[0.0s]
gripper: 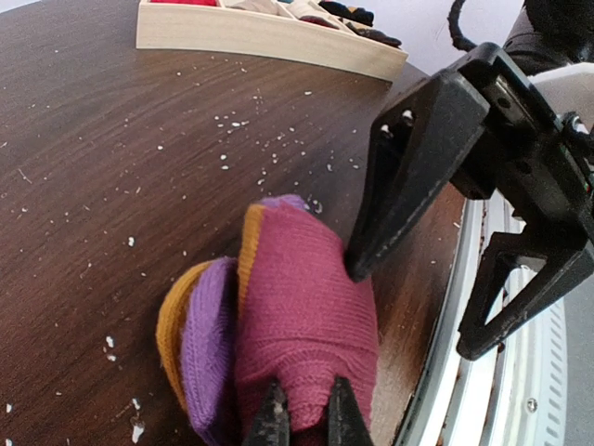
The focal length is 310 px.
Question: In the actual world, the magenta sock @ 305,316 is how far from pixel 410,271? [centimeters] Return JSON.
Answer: {"estimate_cm": 11.0}

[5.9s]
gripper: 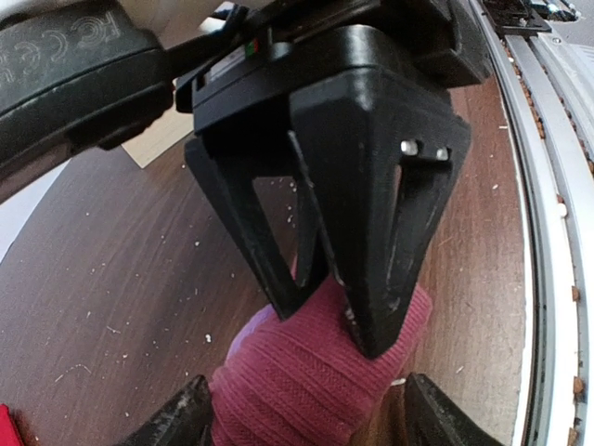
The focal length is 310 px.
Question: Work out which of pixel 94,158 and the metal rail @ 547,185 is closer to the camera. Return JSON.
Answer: {"estimate": "metal rail @ 547,185"}

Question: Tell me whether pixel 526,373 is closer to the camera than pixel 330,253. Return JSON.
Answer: {"estimate": false}

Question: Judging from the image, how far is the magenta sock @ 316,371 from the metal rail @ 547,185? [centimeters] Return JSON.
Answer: {"estimate_cm": 16.0}

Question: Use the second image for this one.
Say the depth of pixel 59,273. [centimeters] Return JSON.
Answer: {"estimate_cm": 26.1}

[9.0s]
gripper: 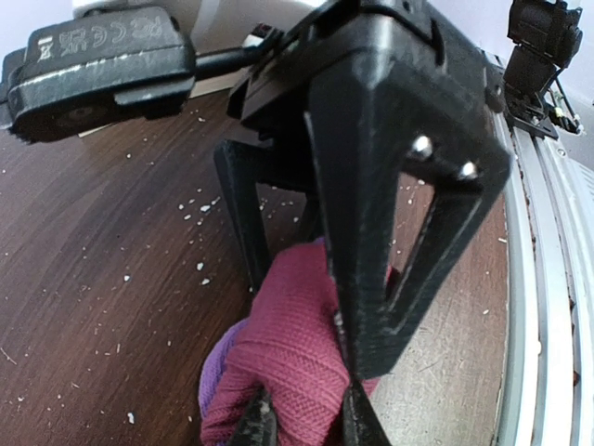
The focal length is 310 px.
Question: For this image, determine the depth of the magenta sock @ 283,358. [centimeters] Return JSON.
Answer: {"estimate_cm": 7.9}

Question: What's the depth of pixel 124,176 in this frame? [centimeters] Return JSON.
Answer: {"estimate_cm": 19.2}

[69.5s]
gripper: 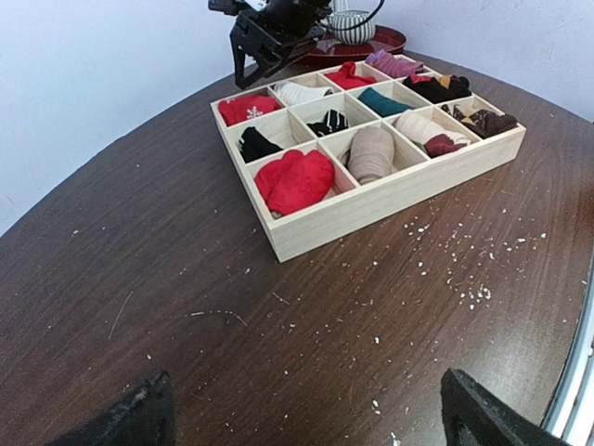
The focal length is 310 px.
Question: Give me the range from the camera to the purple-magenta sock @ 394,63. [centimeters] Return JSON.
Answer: {"estimate_cm": 43.3}

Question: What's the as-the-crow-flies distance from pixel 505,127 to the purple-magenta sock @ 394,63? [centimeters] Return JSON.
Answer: {"estimate_cm": 21.2}

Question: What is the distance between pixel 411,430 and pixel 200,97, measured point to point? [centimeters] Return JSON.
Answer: {"estimate_cm": 61.4}

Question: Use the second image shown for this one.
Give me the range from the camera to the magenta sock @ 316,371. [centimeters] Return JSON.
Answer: {"estimate_cm": 8.7}

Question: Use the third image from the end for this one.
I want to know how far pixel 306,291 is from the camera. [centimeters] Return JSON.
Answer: {"estimate_cm": 11.7}

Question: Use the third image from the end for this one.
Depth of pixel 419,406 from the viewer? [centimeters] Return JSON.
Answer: {"estimate_cm": 7.2}

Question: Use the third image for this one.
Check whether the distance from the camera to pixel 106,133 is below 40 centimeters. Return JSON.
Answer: {"estimate": true}

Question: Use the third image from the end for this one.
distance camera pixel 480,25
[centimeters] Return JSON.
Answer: {"estimate_cm": 27.5}

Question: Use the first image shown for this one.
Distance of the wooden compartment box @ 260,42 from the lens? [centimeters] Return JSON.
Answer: {"estimate_cm": 29.7}

